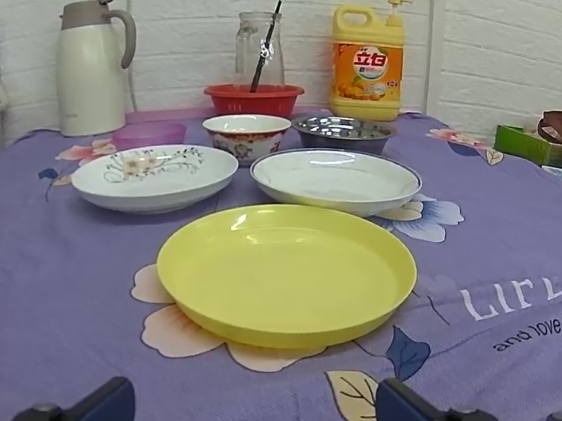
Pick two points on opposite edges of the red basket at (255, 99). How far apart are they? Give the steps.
True size: about 15.2 cm
Edges: (210, 97), (296, 101)
Size in the image = sqrt((296 - 210)^2 + (101 - 97)^2) = 86 px
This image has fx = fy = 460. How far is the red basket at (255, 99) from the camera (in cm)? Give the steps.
Depth = focal length * true size / size in the image = 460 * 15.2 / 86 = 81.3 cm
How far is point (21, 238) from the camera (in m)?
0.386
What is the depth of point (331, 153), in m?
0.526
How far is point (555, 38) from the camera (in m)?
0.926
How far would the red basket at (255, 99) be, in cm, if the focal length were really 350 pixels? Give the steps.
Depth = focal length * true size / size in the image = 350 * 15.2 / 86 = 61.9 cm
